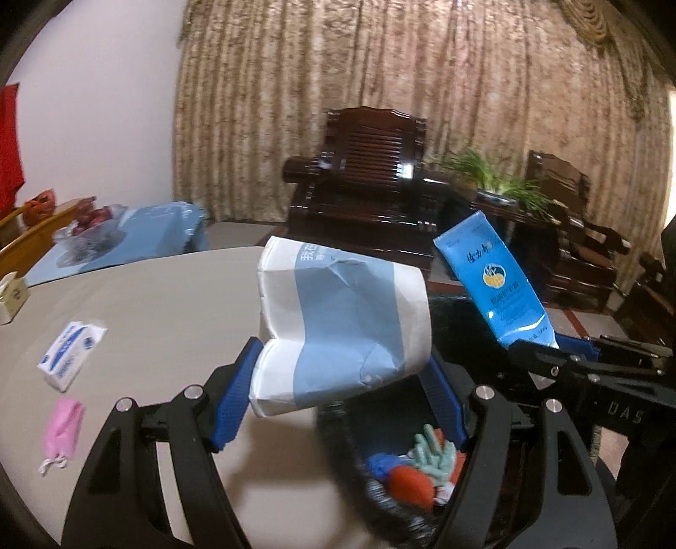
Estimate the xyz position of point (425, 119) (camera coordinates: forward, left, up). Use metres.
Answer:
(1.496, -0.590, 1.093)

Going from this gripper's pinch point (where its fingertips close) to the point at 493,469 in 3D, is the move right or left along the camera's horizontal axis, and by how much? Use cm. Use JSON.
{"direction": "right", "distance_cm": 3.7}

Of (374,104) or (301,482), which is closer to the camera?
(301,482)

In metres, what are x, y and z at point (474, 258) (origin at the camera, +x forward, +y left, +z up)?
(0.161, -0.092, 0.013)

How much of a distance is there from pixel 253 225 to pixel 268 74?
134.2cm

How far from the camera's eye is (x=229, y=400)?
0.242 ft

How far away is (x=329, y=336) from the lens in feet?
0.343

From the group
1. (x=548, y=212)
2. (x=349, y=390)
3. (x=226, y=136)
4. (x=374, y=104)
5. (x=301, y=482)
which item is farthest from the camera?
(x=226, y=136)

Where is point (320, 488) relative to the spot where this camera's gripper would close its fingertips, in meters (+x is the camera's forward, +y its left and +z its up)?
(0.020, 0.015, -0.128)

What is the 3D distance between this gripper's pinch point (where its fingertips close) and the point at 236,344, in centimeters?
20.2

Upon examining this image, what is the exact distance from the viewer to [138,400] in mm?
187

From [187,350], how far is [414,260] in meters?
1.164

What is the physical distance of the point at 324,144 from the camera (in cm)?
162.2

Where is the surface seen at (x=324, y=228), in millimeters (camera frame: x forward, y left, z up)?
(1289, 77, 244)

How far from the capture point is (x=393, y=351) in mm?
98

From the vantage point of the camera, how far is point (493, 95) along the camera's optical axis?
4.486ft

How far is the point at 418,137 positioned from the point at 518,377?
5.444 ft

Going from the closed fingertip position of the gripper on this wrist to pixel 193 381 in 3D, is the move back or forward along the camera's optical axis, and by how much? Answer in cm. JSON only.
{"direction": "forward", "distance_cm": 9.6}

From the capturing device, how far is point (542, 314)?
0.131 m

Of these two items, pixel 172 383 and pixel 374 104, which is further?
pixel 374 104

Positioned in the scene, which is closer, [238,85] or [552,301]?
[552,301]

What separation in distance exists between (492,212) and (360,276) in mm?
1500

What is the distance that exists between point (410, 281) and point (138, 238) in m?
0.740

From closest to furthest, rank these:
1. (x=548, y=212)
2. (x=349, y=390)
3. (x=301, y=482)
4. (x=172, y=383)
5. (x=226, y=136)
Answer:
(x=349, y=390) → (x=301, y=482) → (x=172, y=383) → (x=548, y=212) → (x=226, y=136)

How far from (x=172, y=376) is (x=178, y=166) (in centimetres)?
256.4

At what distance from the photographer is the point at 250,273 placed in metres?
0.429

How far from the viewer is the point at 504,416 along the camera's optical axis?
58 mm
